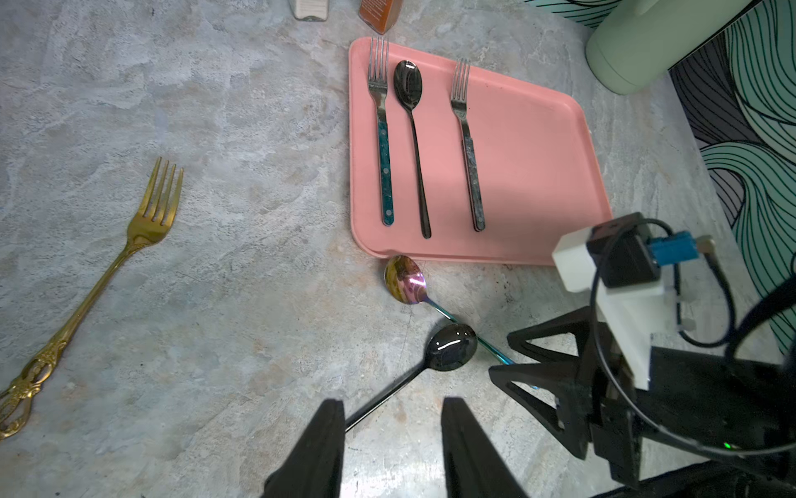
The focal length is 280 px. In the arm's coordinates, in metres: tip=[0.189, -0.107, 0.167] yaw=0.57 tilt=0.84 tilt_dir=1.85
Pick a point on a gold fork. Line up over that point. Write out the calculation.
Gold fork: at (153, 220)
Spot straight below the gripper: (336, 374)
Gap right in the image ≈ -0.157 m
Gap up in the image ≈ 0.113 m
Image right, in the arm's axes = (cos(yaw), sin(yaw)) = (cos(0.57), sin(0.57)) = (0.842, 0.540)
Image up, in the arm's axes = (-sin(yaw), cos(yaw)) = (-0.540, 0.842)
Move = gap right · image right + gap up · image up = -0.157 · (0.842, 0.540) + 0.113 · (-0.540, 0.842) = (-0.193, 0.010) m
Goal = tip + move = (0.189, -0.107) + (-0.193, 0.010) = (-0.004, -0.097) m
Length of the move = √((-0.193)² + 0.010²) = 0.193 m
Lined up before moving (within 0.02 m)? 0.193 ≥ 0.02, so no
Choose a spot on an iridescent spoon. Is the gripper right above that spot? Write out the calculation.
Iridescent spoon: at (404, 279)
Spot straight below the gripper: (336, 374)
Gap right in the image ≈ 0.057 m
Gap up in the image ≈ 0.079 m
Image right, in the arm's axes = (cos(yaw), sin(yaw)) = (cos(0.57), sin(0.57)) = (0.842, 0.540)
Image up, in the arm's axes = (-sin(yaw), cos(yaw)) = (-0.540, 0.842)
Move = gap right · image right + gap up · image up = 0.057 · (0.842, 0.540) + 0.079 · (-0.540, 0.842) = (0.005, 0.097) m
Goal = tip + move = (0.189, -0.107) + (0.005, 0.097) = (0.194, -0.010) m
Length of the move = √(0.005² + 0.097²) = 0.097 m
Lined up (within 0.02 m)? 0.097 ≥ 0.02, so no
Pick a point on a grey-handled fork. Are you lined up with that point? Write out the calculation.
Grey-handled fork: at (462, 64)
Spot straight below the gripper: (336, 374)
Gap right in the image ≈ 0.146 m
Gap up in the image ≈ 0.369 m
Image right, in the arm's axes = (cos(yaw), sin(yaw)) = (cos(0.57), sin(0.57)) = (0.842, 0.540)
Image up, in the arm's axes = (-sin(yaw), cos(yaw)) = (-0.540, 0.842)
Move = gap right · image right + gap up · image up = 0.146 · (0.842, 0.540) + 0.369 · (-0.540, 0.842) = (-0.076, 0.390) m
Goal = tip + move = (0.189, -0.107) + (-0.076, 0.390) = (0.113, 0.283) m
Length of the move = √((-0.076)² + 0.390²) = 0.397 m
Lined up (within 0.02 m)? 0.397 ≥ 0.02, so no
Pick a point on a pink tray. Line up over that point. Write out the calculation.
Pink tray: at (543, 191)
Spot straight below the gripper: (336, 374)
Gap right in the image ≈ 0.267 m
Gap up in the image ≈ 0.214 m
Image right, in the arm's axes = (cos(yaw), sin(yaw)) = (cos(0.57), sin(0.57)) = (0.842, 0.540)
Image up, in the arm's axes = (-sin(yaw), cos(yaw)) = (-0.540, 0.842)
Move = gap right · image right + gap up · image up = 0.267 · (0.842, 0.540) + 0.214 · (-0.540, 0.842) = (0.109, 0.324) m
Goal = tip + move = (0.189, -0.107) + (0.109, 0.324) = (0.298, 0.217) m
Length of the move = √(0.109² + 0.324²) = 0.342 m
Lined up before moving (within 0.02 m)? 0.342 ≥ 0.02, so no
